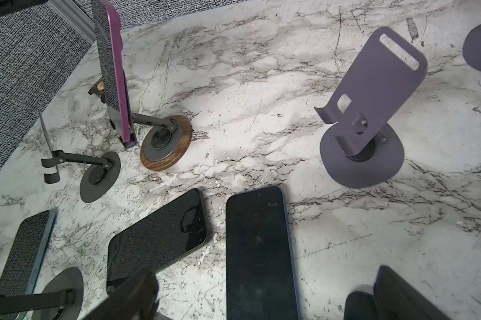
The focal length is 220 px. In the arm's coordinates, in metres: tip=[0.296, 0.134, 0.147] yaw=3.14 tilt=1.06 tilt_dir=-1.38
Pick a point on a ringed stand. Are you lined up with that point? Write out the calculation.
Ringed stand: at (361, 145)
Spot straight below the gripper: (317, 294)
Gap right in the picture ≈ 0.058 m
Gap up in the picture ≈ 0.099 m
Picture right, in the arm's axes = (cos(yaw), sin(yaw)) = (cos(3.14), sin(3.14)) = (-1.000, 0.002)
Picture up, in the arm's axes = (-sin(yaw), cos(yaw)) = (-0.002, -1.000)
Move = gap right × picture right + gap up × picture up = 0.058 × (-1.000, 0.002) + 0.099 × (-0.002, -1.000) = (-0.058, -0.099) m
New position = tip + move = (0.296, 0.134) + (-0.058, -0.099) = (0.238, 0.035) m
Length of the move = √((-0.058)² + (-0.099)²) = 0.115 m
Lined up (within 0.02 m)? 0.115 ≥ 0.02, so no
